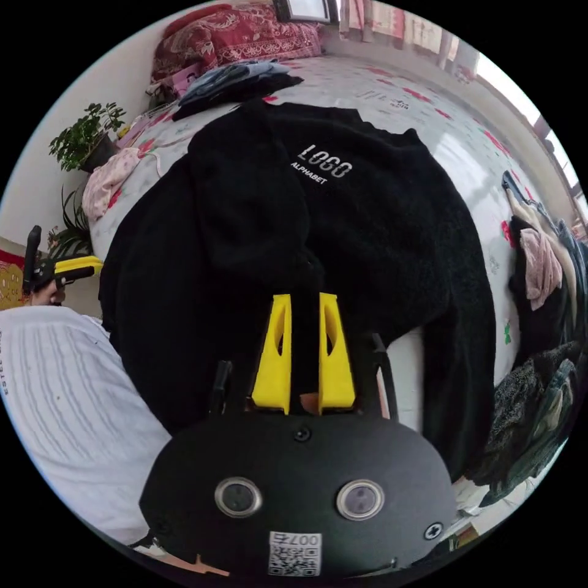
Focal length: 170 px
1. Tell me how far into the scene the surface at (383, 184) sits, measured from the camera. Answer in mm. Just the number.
195
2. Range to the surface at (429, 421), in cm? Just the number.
17.8
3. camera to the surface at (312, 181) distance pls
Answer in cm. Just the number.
22.1
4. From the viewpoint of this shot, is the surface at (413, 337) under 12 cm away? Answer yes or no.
no
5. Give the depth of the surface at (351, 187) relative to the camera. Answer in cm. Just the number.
20.5
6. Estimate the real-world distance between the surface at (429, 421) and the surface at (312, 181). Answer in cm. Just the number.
41.4
